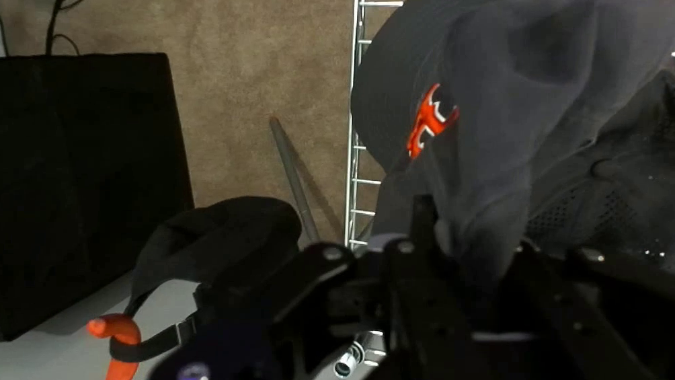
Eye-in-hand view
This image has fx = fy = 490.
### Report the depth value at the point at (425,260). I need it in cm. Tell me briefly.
Its depth is about 12.3 cm.

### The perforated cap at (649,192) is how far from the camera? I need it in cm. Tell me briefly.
Looks like 30.0 cm.

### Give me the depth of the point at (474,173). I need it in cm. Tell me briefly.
It's roughly 12.8 cm from the lens.

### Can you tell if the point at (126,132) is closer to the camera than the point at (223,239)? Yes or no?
No

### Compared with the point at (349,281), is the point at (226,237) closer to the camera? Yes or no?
No

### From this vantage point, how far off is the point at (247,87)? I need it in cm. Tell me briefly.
Around 155.1 cm.

